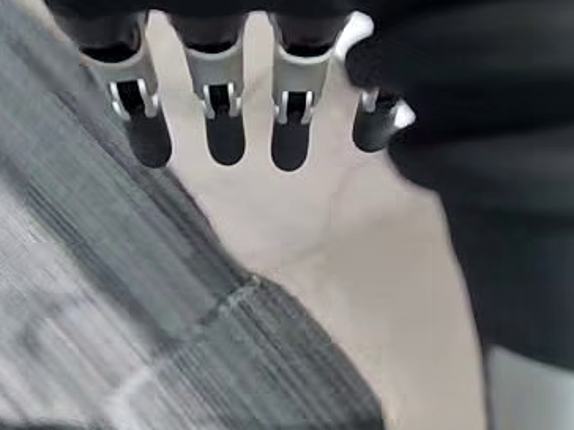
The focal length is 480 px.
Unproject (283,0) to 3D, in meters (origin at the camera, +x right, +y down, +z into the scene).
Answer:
(-0.001, -0.038, 0.087)

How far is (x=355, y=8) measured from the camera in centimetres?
6.5

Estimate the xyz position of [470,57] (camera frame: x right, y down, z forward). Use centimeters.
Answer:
(1.9, -1.6, 5.1)

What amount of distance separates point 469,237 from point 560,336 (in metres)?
0.015

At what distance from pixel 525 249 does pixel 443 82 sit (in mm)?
21

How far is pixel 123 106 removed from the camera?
0.461ft

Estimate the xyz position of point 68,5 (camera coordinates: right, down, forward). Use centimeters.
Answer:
(-4.1, -3.9, 8.7)

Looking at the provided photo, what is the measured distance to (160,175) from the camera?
1.723ft

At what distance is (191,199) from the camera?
531mm

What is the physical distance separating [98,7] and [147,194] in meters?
0.446

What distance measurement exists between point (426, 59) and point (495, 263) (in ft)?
0.084

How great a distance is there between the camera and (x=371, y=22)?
0.063 metres

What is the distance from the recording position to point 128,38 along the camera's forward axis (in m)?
0.112

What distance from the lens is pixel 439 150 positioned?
0.190 ft

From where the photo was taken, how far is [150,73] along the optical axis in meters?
0.131

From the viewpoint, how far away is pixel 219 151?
17.8cm
